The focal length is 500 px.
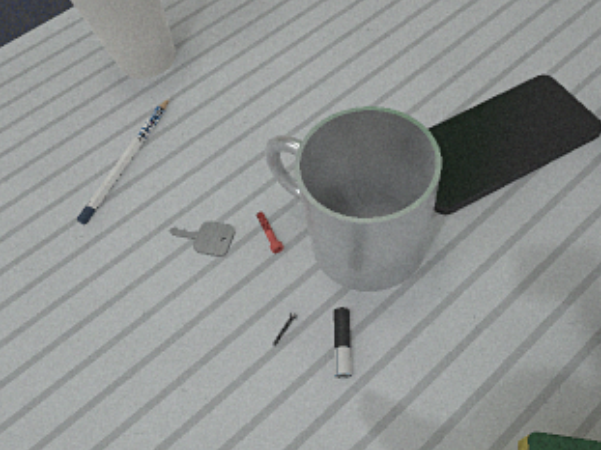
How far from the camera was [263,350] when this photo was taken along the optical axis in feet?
1.055

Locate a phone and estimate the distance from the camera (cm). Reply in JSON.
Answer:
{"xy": [509, 140], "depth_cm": 37.5}

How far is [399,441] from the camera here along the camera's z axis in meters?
0.280

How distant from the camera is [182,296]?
13.81 inches

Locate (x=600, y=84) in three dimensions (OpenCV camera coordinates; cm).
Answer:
(24.4, -11.4, 40.3)

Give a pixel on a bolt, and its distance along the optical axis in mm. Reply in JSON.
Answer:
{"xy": [269, 232], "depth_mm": 360}

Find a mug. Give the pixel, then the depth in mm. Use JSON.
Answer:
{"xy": [364, 184], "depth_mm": 363}

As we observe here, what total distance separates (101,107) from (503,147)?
341mm

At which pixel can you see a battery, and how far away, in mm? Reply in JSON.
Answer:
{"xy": [343, 344], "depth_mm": 305}

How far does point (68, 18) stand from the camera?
53.6 centimetres

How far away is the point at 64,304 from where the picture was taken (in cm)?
36.0

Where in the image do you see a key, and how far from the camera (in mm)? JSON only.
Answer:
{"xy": [209, 238], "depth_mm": 370}

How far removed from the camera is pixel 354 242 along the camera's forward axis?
0.917 feet

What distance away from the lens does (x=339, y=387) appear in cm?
30.2

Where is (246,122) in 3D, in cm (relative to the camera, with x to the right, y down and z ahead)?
(-4.4, -8.4, 43.0)

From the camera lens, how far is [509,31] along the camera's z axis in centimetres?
44.8
